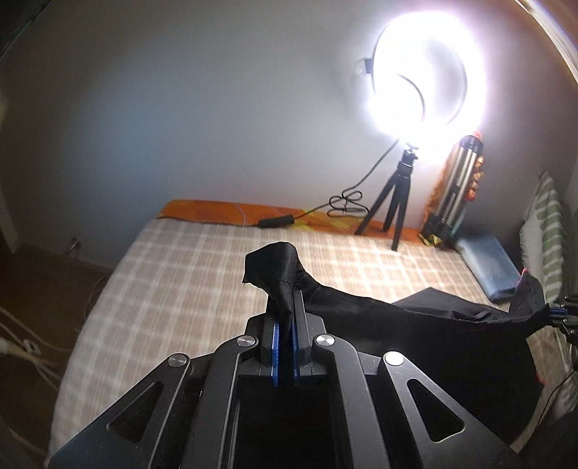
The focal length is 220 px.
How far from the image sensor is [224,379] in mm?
53

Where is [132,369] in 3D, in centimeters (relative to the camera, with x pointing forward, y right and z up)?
(17.8, -17.4, -14.7)

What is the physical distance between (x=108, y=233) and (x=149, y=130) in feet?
1.20

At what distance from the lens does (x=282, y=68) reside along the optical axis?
30.6cm

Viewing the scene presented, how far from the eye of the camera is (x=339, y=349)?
0.224 ft

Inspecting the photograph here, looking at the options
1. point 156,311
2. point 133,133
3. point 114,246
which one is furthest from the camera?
point 114,246

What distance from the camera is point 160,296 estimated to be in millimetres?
267

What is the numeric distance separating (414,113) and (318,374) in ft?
1.38

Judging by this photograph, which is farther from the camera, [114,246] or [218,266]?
[114,246]

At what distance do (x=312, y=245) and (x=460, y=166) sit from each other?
40.4 centimetres

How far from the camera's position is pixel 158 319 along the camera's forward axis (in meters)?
0.24

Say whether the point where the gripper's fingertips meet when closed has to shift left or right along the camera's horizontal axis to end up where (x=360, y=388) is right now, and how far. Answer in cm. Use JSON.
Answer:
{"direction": "right", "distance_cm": 2.1}

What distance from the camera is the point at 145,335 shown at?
216 millimetres

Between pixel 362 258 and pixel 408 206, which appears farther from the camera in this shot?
pixel 408 206

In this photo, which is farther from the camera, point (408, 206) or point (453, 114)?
point (408, 206)

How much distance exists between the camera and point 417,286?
35.0 cm

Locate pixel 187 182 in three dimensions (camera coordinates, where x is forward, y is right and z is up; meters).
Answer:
(0.441, -0.212, 0.128)

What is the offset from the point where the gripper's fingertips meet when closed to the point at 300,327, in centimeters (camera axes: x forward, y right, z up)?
(-4.9, 0.6, 0.1)

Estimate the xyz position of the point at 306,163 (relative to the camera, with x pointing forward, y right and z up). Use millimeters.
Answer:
(414, 42, 150)

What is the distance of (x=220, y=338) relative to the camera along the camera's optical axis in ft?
0.78

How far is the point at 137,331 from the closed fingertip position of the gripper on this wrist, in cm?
21.8

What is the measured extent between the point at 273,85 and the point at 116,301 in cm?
43.1

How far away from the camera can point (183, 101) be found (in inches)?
13.19

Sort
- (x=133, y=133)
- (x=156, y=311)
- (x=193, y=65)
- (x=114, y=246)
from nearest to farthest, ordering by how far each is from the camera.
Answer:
(x=156, y=311) → (x=193, y=65) → (x=133, y=133) → (x=114, y=246)

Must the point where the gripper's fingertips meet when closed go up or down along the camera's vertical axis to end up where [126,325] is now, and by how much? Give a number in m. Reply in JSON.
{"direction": "down", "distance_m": 0.075}

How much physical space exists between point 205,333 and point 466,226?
736 mm
